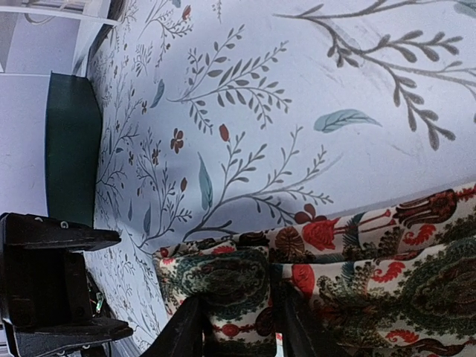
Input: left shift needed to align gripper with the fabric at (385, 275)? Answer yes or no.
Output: No.
